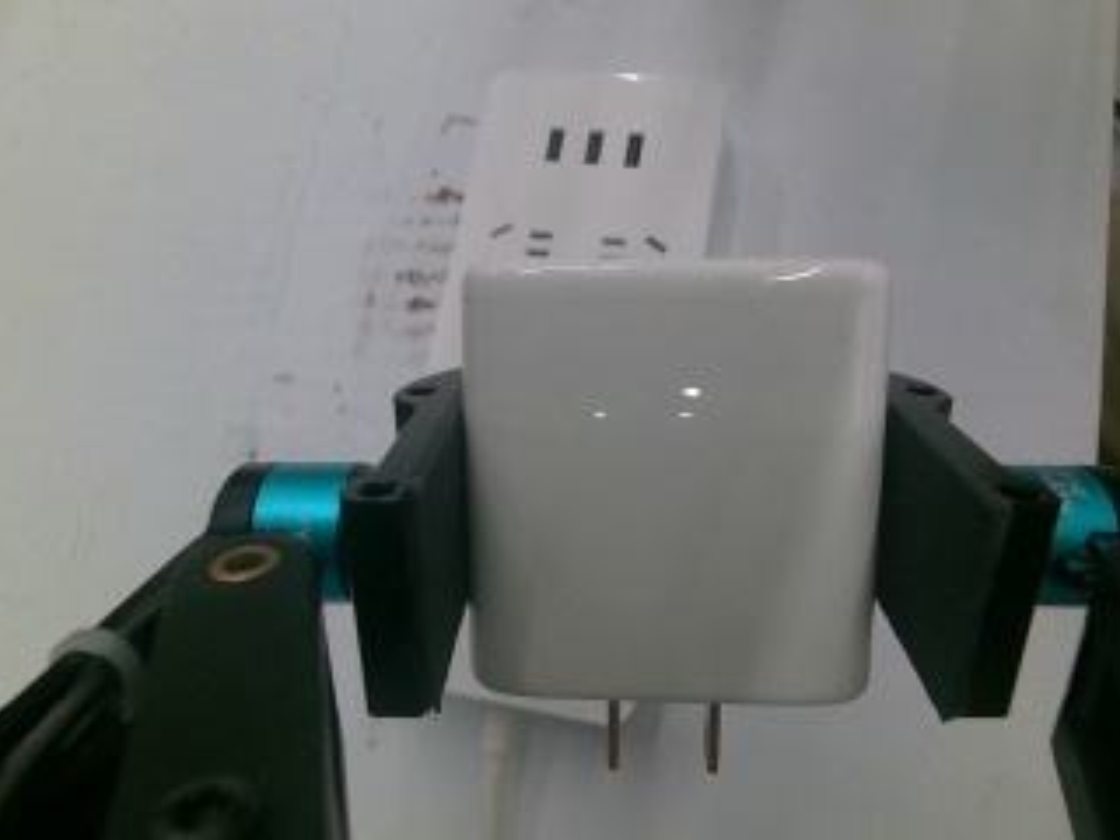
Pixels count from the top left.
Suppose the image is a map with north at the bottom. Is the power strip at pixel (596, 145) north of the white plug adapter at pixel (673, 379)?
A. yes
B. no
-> B
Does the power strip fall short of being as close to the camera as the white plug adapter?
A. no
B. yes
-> B
